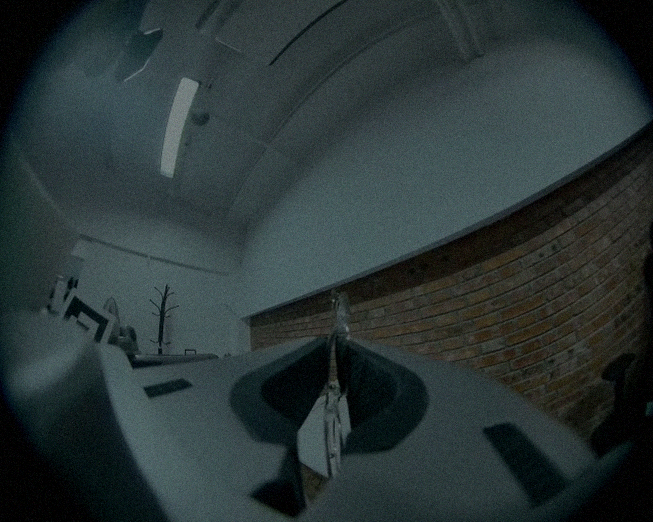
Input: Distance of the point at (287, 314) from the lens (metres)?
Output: Looking through the camera, the point at (287, 314) is about 1.51m away.
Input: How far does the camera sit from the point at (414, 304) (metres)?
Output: The camera depth at the point at (414, 304) is 0.74m.
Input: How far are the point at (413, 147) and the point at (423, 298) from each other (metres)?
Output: The direct distance between the point at (413, 147) and the point at (423, 298) works out to 0.92m.
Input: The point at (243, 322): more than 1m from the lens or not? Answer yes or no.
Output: yes
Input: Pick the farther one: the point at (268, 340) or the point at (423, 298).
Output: Of the point at (268, 340) and the point at (423, 298), the one farther from the camera is the point at (268, 340).
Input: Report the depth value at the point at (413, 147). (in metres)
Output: From the look of it, the point at (413, 147) is 0.76m from the camera.
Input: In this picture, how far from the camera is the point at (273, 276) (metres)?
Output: Looking through the camera, the point at (273, 276) is about 1.59m away.
